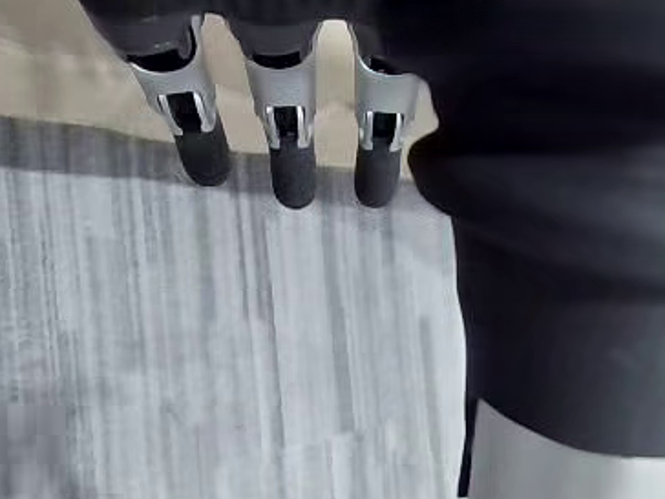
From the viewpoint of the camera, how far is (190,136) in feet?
0.552

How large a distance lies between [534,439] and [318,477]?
0.716 meters

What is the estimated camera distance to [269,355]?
70.7cm

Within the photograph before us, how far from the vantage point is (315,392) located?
2.414 feet

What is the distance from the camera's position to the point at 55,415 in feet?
1.888

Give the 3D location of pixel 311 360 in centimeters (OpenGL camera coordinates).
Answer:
(-2.6, -14.9, -73.8)

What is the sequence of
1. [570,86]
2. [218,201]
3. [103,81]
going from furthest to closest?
[218,201]
[103,81]
[570,86]

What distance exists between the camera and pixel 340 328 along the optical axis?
772 millimetres

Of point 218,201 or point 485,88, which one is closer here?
point 485,88

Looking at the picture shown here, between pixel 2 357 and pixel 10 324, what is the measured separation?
0.031 meters

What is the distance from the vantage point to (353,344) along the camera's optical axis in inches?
30.77

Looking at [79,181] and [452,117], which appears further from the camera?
[79,181]

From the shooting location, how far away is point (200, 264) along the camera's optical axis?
0.674 meters

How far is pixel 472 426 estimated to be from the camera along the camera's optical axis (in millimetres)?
76

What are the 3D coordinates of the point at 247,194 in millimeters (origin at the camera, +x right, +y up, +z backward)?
(-104, 68, -719)

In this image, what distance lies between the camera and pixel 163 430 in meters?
0.626

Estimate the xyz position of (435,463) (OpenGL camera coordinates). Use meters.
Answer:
(0.164, -0.339, -0.846)

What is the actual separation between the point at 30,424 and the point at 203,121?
1.687 ft

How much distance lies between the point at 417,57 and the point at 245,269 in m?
0.655

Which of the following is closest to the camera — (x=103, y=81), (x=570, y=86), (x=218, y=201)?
(x=570, y=86)

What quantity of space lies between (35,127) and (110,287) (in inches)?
6.86

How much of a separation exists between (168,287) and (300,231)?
188 mm
